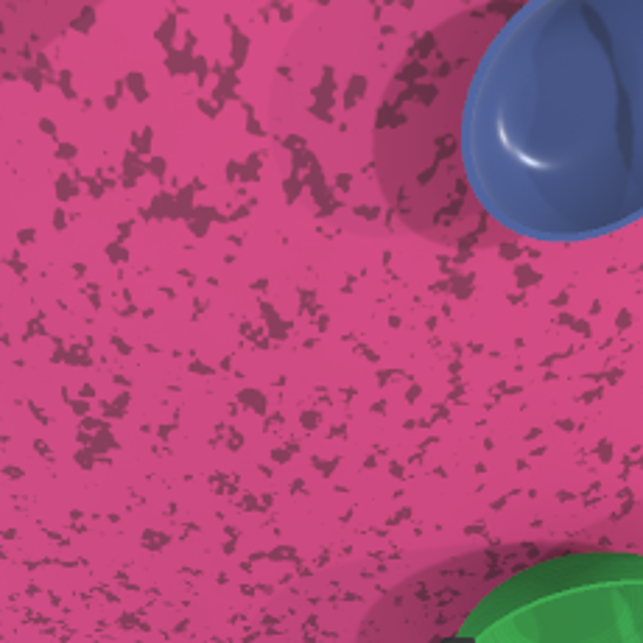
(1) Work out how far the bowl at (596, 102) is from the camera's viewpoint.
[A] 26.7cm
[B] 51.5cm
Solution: [A] 26.7cm
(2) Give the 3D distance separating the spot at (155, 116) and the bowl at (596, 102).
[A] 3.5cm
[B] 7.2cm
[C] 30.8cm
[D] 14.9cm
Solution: [D] 14.9cm
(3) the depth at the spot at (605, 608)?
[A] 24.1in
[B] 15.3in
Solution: [B] 15.3in
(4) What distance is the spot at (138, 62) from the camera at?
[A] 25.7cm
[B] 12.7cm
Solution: [A] 25.7cm
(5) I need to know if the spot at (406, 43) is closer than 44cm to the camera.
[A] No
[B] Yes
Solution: [B] Yes
